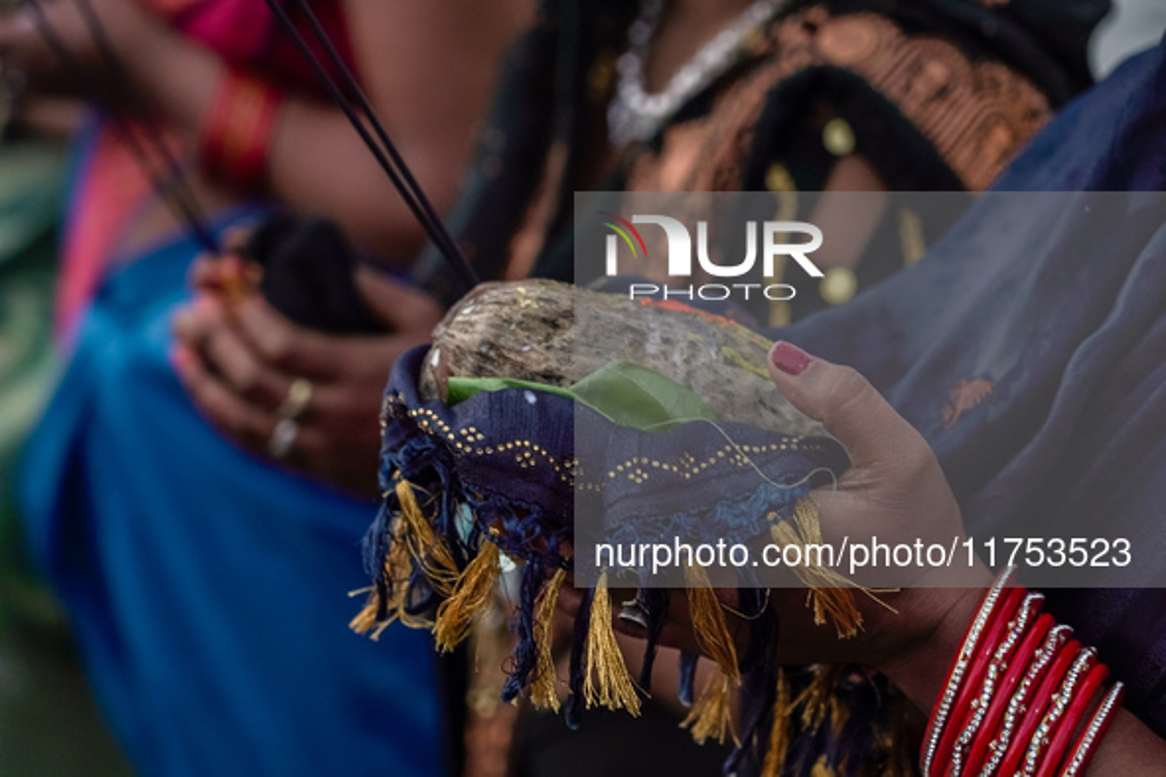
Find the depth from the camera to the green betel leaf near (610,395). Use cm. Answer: 54.1 cm
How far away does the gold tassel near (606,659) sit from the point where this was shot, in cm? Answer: 54.6 cm
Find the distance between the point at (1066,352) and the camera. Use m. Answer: 0.633 m
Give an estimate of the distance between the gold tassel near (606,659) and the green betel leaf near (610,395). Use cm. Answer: 8.5 cm
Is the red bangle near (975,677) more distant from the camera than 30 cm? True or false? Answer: True
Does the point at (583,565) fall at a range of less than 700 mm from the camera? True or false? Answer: True
